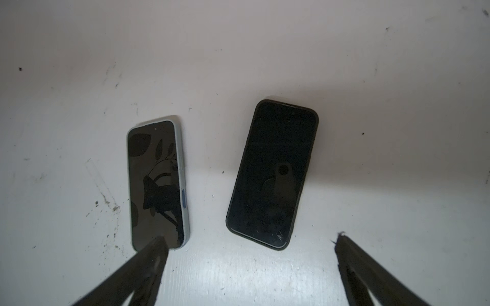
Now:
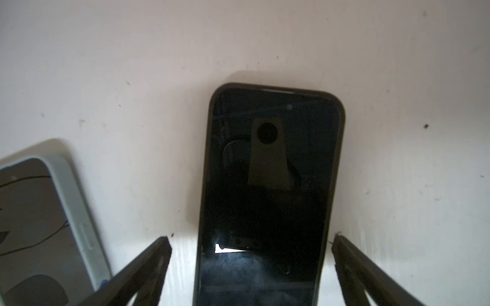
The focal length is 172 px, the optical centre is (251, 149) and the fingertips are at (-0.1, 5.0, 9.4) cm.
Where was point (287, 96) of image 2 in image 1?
[293, 108]
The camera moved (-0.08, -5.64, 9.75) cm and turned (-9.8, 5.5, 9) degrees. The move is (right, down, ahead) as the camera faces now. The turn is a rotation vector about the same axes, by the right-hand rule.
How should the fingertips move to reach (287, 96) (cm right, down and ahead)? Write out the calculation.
Same point in image 1: (293, 108)
Lens distortion: small, but non-square pixels can throw off triangulation
Depth ≈ 9.7 cm
Right of the camera ≈ 2.1 cm
Down from the camera ≈ -2.8 cm
Offset = (right, down, depth) − fingertips = (2.1, -2.8, 9.7) − (-0.1, 5.0, 9.4) = (2.2, -7.8, 0.3) cm
Between the fingers? no
